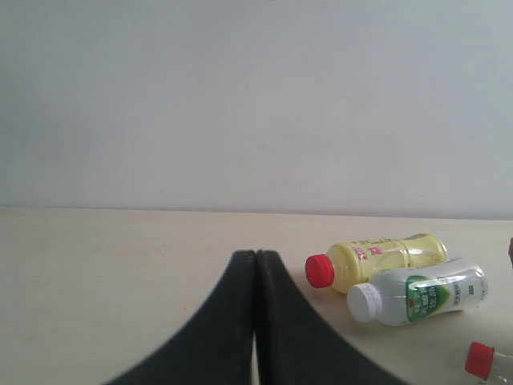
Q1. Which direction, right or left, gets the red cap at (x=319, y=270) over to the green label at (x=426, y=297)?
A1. right

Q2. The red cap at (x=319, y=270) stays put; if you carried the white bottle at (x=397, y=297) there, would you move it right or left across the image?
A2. left

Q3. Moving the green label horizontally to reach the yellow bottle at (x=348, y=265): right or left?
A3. left

